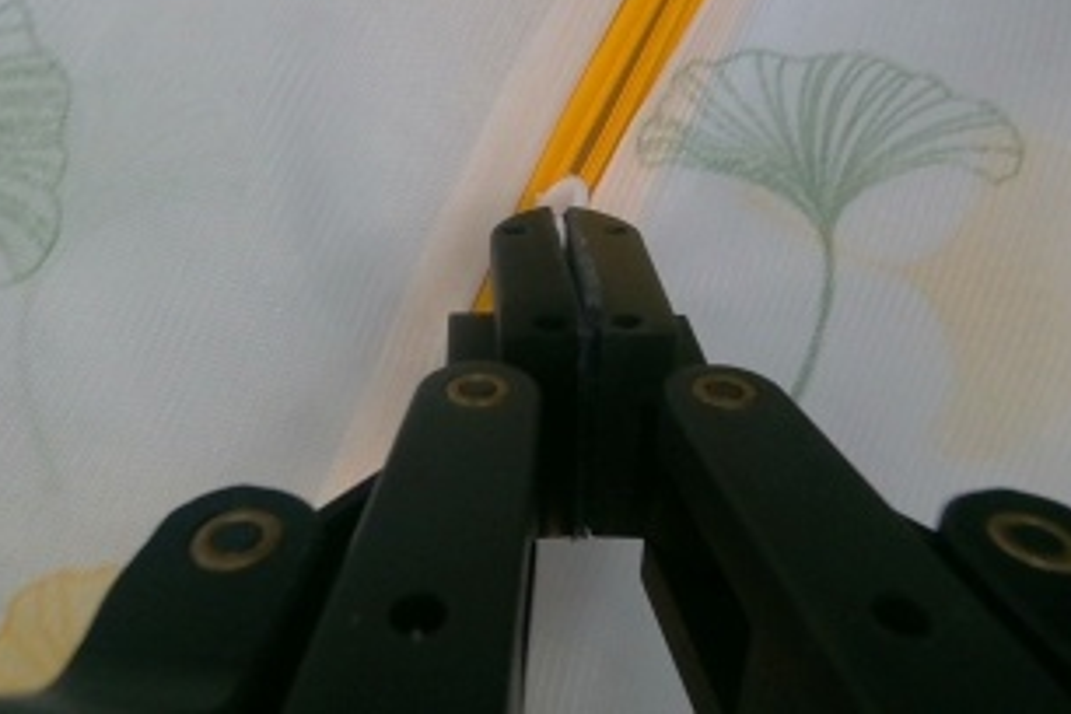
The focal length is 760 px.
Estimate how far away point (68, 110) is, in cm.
11.3
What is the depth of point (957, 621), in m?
0.047
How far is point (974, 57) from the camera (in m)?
0.132
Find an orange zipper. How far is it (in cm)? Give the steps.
Position in the image: (652, 22)
Edge pixels: (611, 23), (669, 55)
Size in the image = √((669 - 611)² + (55 - 23)²) = 66 px
True size ≈ 1.1 cm
Distance = focal length × true size / size in the image = 760 × 1.1 / 66 = 12.7 cm
